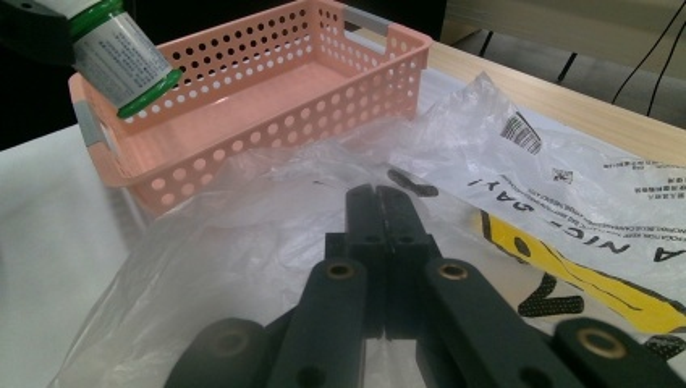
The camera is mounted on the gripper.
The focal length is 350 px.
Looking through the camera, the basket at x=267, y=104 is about 42.9 centimeters away.
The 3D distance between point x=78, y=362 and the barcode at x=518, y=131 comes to 36.3 centimeters.
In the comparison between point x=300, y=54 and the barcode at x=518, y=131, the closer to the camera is the barcode at x=518, y=131.
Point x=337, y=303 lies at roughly 6.1 centimeters from the camera.
